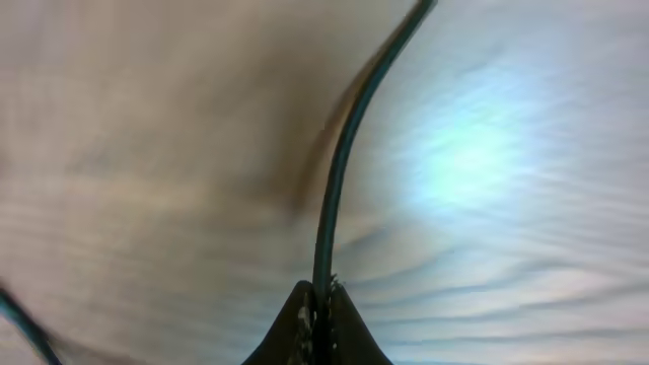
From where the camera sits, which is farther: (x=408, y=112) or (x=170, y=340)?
(x=170, y=340)

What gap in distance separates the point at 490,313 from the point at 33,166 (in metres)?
0.190

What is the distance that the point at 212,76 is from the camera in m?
0.122

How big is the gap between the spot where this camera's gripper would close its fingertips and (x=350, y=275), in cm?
3.2

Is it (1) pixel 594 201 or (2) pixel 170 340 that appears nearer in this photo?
(1) pixel 594 201

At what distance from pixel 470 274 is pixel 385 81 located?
3.02 inches

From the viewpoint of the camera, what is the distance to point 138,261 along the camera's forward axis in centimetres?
13.4

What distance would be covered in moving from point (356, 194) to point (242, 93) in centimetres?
5.6

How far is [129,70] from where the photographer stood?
125 mm

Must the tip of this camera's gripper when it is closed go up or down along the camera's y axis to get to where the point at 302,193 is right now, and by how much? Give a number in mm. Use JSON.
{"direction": "up", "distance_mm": 30}

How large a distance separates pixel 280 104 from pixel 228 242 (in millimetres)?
57

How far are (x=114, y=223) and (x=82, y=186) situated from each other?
2.0 cm

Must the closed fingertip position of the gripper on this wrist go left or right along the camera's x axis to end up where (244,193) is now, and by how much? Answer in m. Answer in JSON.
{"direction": "left", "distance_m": 0.030}

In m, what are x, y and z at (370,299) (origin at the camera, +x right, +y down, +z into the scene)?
(0.017, 0.045, 0.126)

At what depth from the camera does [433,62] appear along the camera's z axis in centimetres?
11.4

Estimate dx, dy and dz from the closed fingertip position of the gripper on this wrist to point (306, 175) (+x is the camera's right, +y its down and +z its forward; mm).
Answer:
(-6, -36, 28)

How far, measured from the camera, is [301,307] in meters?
0.075

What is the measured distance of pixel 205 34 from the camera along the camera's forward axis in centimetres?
12.1

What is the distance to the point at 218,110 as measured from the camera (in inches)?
4.86

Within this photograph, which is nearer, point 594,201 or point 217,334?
point 594,201

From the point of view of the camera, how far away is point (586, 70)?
0.109 m

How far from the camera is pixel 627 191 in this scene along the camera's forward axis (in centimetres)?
11.3

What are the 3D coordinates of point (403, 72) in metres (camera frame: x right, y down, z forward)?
(0.027, -0.039, 0.115)

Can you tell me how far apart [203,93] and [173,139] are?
2.1cm

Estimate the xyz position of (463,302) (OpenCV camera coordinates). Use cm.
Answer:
(5.2, 4.5, 12.3)
